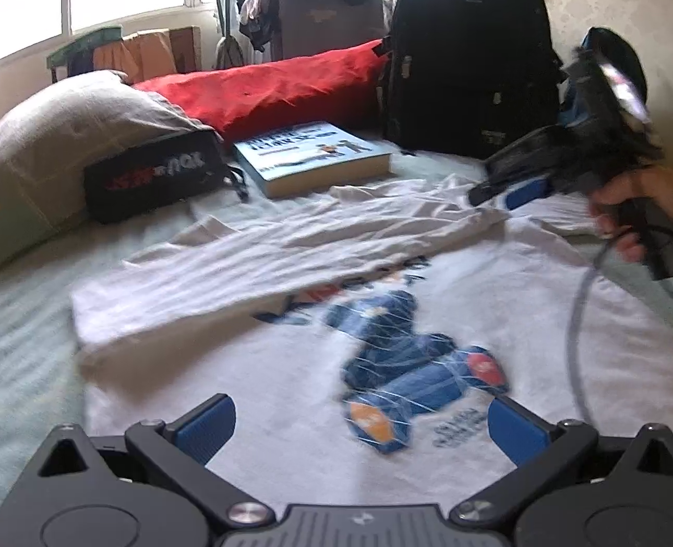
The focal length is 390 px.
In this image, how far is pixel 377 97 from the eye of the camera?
73.7 centimetres

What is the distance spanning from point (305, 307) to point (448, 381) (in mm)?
114

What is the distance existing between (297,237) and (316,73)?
0.649 meters

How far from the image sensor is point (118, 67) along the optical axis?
1.323m

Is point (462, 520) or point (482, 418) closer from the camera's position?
point (462, 520)

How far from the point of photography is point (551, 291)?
0.282m

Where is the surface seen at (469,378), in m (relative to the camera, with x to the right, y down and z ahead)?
(0.078, 0.061, 0.214)

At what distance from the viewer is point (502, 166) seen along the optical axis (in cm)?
28.2

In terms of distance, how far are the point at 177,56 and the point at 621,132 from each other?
5.922ft

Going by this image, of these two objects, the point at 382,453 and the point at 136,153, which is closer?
the point at 382,453

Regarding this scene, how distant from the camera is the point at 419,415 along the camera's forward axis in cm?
19.4

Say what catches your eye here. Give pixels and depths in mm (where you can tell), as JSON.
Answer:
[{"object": "pale green bed", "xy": [7, 352]}, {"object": "white shirt", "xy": [273, 341], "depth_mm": 246}]

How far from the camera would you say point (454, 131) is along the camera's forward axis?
655 mm

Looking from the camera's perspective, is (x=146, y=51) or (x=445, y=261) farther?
(x=146, y=51)

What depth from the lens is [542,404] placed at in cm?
19.3

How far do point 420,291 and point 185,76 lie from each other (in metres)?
0.922

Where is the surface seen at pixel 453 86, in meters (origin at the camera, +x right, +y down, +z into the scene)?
(0.204, -0.343, 0.626)

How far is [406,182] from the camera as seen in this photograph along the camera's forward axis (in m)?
0.469
